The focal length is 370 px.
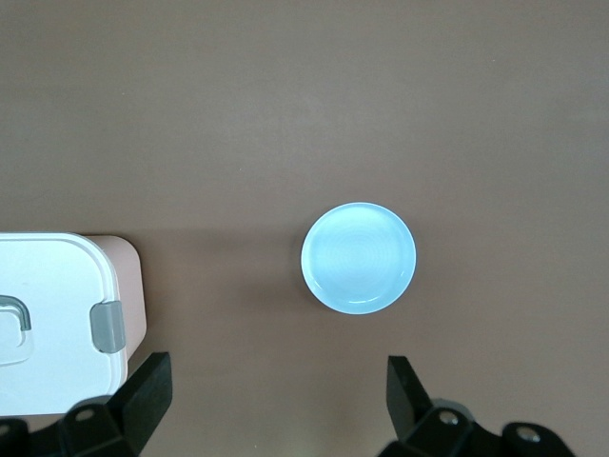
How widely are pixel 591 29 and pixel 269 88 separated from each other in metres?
0.497

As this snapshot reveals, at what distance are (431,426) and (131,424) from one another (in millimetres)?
93

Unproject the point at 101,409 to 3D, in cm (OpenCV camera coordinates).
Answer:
(-6.4, 5.6, 11.4)

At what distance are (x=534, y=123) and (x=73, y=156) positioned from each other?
28.71 inches

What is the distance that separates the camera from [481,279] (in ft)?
2.020

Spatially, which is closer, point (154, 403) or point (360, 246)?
point (154, 403)

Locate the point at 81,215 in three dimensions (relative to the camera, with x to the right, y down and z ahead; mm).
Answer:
(-364, -23, 590)

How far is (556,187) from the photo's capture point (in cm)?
59.3

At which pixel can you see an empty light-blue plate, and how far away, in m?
(358, 257), 0.602 m

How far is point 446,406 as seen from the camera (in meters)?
0.650

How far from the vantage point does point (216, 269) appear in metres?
0.608

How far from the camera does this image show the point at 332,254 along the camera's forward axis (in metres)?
0.601

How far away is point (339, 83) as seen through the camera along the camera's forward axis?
0.564 meters

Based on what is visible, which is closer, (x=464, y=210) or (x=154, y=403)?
(x=154, y=403)

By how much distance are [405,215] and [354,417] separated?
0.369 m

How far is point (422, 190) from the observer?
59.2 centimetres

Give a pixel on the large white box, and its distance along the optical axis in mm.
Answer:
(48, 314), 451 mm

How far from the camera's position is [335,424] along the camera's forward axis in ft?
2.146

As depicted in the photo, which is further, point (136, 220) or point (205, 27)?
point (136, 220)
